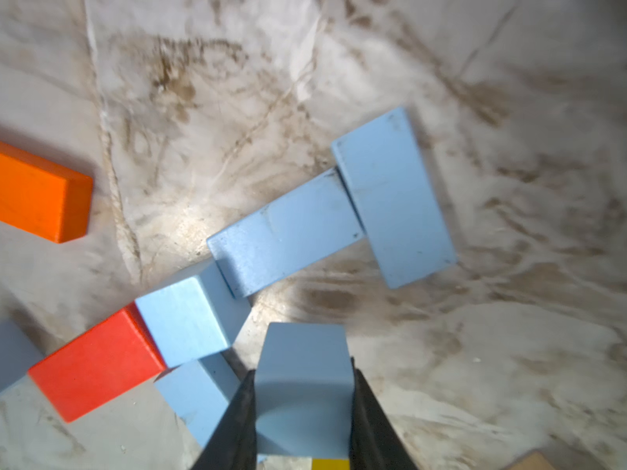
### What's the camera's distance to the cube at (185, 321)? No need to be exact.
Roughly 0.10 m.

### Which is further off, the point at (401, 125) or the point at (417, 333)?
It's the point at (417, 333).

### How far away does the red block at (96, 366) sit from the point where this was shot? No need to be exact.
Its depth is about 0.11 m.

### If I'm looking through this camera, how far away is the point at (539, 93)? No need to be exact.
The point at (539, 93) sits about 0.10 m away.

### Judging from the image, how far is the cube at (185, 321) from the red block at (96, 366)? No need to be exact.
~0.05 m

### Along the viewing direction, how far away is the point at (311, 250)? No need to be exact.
About 0.11 m from the camera.

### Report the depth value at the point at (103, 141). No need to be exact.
It's 0.12 m away.

